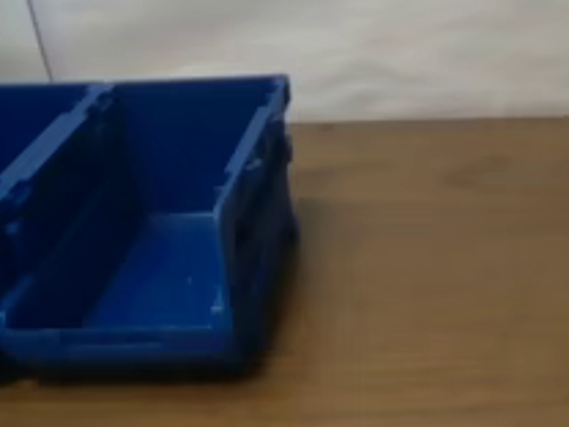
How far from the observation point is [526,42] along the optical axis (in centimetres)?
57.7

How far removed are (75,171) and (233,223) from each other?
4.00 inches

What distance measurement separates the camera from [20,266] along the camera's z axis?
391 millimetres

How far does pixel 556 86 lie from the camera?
58.7 cm

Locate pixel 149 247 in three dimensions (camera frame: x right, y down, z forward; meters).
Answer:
(-0.068, 0.018, 0.495)

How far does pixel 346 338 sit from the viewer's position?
0.406 meters

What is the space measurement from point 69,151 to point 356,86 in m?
0.241

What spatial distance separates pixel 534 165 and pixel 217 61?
22.5 centimetres

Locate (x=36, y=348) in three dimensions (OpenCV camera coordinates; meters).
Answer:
(-0.096, 0.054, 0.384)

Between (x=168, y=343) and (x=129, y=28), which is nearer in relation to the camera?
(x=168, y=343)

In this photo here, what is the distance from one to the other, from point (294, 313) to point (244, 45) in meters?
0.245

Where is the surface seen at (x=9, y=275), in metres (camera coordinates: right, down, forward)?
(-0.106, 0.025, 0.387)

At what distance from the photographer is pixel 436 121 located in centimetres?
60.5

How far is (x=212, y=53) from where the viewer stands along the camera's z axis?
62.2 centimetres

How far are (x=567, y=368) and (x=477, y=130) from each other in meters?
0.254

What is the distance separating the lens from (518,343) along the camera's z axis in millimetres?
385

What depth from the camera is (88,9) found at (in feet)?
2.049

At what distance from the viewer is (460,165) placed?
1.795 feet
